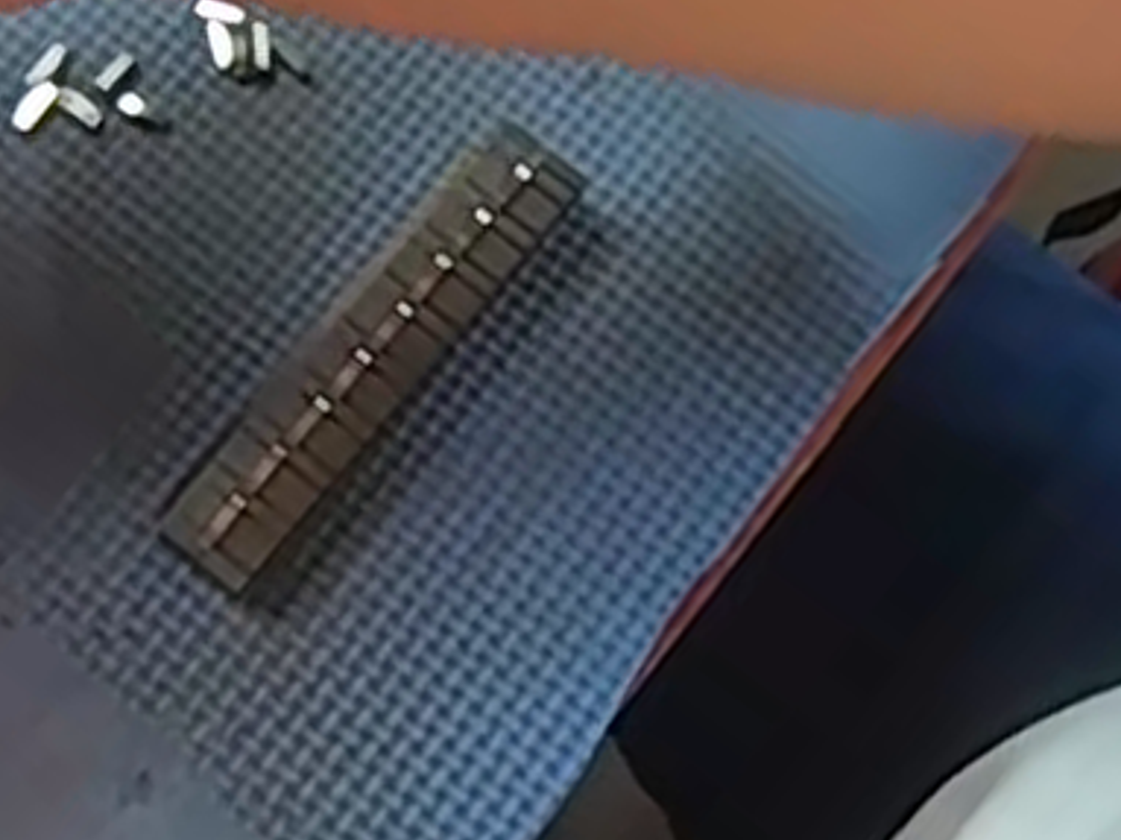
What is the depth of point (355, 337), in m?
0.337
